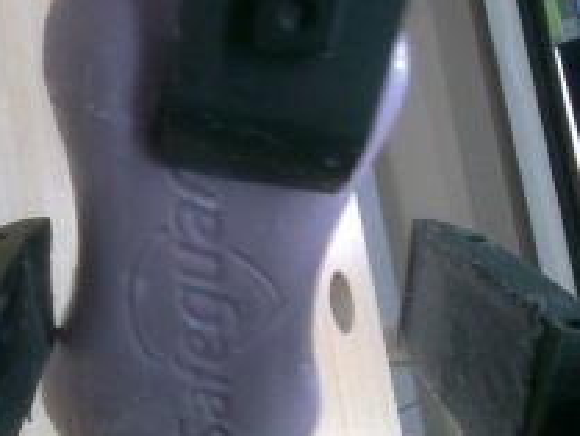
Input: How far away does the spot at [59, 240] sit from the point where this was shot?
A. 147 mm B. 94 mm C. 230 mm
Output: C
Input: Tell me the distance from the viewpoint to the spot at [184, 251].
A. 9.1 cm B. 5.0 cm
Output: A
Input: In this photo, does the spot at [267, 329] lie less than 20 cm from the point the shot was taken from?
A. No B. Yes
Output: B
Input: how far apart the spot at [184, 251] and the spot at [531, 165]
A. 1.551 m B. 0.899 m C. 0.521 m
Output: A
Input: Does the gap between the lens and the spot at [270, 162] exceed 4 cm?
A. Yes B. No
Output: A
